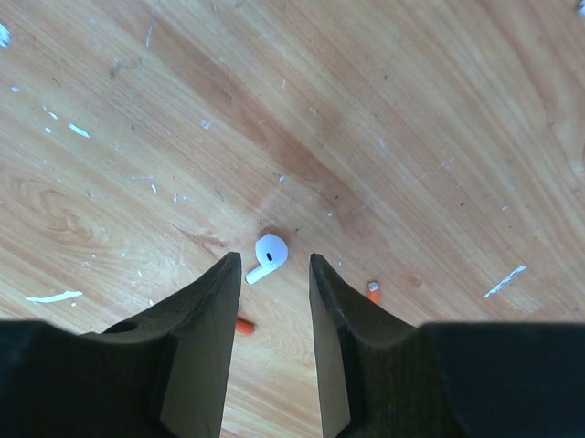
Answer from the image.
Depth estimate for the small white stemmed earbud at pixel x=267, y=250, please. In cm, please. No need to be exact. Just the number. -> 18
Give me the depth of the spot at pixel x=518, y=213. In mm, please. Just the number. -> 167
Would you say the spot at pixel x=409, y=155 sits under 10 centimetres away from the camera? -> no
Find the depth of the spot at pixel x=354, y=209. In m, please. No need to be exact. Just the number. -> 0.17
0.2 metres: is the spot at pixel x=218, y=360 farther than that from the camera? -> no
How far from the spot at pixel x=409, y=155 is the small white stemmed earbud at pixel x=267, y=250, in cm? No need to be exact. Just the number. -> 8
